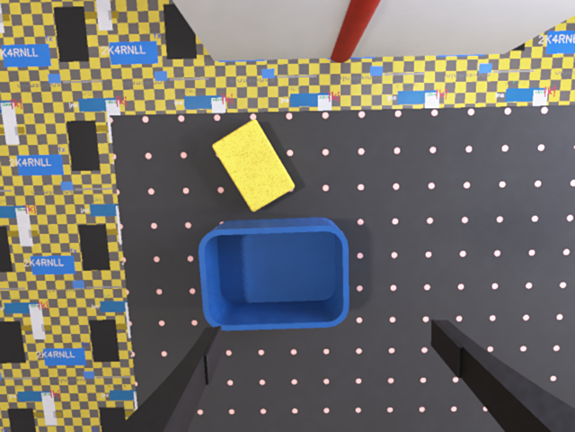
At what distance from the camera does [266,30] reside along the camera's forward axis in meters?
0.857

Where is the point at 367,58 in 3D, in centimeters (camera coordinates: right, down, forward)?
(27.2, -53.9, 108.0)

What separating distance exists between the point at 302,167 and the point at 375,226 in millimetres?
131

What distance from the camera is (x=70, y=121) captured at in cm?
111.7

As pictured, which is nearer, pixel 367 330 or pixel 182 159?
pixel 182 159

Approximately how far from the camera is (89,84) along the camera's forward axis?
1.100 meters

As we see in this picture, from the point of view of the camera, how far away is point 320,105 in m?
1.103

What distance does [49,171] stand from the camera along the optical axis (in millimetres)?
1143

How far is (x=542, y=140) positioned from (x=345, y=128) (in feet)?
0.875

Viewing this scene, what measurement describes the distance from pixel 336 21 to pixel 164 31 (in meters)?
0.614

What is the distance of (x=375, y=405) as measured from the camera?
0.484 metres

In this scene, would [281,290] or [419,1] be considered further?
[419,1]

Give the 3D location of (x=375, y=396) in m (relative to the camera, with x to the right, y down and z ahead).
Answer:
(0.134, 0.275, 0.482)

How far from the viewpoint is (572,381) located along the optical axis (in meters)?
0.476

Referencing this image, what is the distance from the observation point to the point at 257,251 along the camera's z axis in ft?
1.473

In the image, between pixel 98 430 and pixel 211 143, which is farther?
pixel 98 430

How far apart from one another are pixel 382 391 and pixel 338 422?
0.085 m
